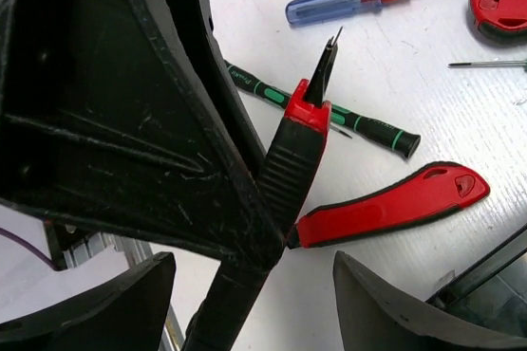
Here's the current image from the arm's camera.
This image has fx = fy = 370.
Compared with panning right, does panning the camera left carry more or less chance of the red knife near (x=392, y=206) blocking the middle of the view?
less
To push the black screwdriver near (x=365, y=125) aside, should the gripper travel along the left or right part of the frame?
right
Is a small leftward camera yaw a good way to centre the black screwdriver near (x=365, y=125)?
no
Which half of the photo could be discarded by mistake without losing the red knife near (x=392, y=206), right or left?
left
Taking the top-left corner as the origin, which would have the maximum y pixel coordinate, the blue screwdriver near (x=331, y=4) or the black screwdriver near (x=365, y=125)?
the black screwdriver
